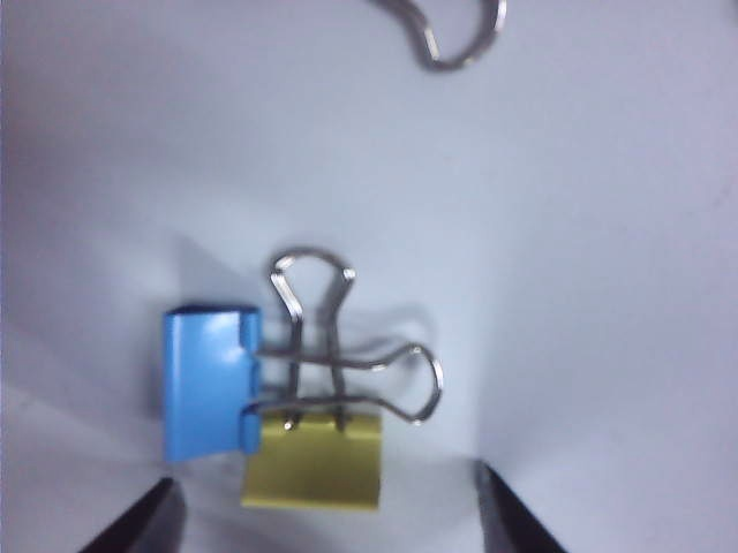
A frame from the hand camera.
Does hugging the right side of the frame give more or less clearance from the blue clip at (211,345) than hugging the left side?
More.
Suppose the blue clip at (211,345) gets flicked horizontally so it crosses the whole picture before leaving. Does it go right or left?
Right.
